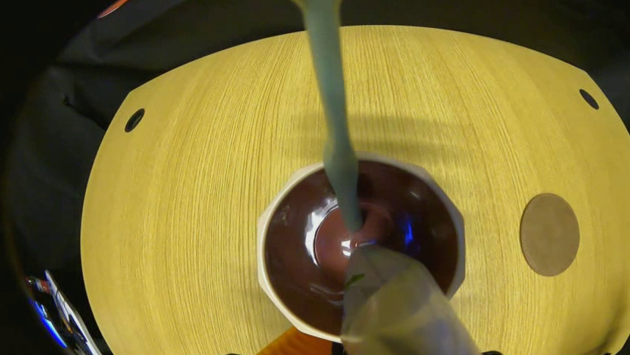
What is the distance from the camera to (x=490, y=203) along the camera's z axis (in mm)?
193

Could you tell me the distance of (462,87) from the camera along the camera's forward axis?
0.243 metres

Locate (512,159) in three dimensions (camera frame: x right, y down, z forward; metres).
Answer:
(0.225, -0.033, 0.202)

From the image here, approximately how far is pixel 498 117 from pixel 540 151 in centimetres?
7.9

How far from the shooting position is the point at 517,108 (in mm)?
220

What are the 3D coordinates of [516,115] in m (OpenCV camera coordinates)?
(0.257, -0.109, 0.218)

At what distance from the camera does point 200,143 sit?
27.9 cm

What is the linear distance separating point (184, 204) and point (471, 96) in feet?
1.273

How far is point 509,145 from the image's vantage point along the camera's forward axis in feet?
0.682

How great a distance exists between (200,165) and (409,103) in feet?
0.855

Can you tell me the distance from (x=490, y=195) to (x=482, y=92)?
164mm

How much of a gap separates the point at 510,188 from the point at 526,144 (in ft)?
0.266

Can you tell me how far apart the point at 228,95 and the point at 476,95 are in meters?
0.328

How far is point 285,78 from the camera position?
28.5cm

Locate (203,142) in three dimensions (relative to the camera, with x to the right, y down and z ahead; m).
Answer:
(-0.147, -0.055, 0.279)

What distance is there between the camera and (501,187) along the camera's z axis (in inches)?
7.71

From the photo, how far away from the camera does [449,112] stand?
23.4 centimetres

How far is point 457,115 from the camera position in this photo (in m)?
0.232
